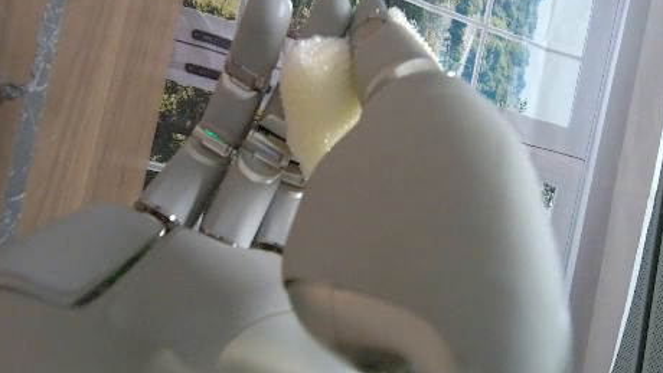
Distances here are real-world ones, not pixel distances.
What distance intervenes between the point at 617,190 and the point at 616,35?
0.876ft

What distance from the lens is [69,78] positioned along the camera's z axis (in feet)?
0.720

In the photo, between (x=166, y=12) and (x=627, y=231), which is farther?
(x=627, y=231)

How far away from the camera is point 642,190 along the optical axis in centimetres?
63.3

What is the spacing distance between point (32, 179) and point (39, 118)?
1.48 inches

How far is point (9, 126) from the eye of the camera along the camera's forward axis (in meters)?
0.173

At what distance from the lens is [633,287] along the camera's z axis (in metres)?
0.636

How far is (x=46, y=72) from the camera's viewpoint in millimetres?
194

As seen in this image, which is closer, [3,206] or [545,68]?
[3,206]

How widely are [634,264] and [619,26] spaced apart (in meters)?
0.411

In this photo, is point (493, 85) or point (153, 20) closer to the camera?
point (153, 20)

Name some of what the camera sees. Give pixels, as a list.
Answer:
- sponge (322, 97)

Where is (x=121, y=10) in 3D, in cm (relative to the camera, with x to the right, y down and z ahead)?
(-18.8, -14.6, 27.2)

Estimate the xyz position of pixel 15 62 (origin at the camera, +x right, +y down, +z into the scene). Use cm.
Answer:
(-17.6, -6.4, 16.8)

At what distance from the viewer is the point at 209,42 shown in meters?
0.449

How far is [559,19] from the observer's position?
58.1cm

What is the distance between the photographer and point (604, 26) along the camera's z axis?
600mm

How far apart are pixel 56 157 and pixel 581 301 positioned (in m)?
0.803
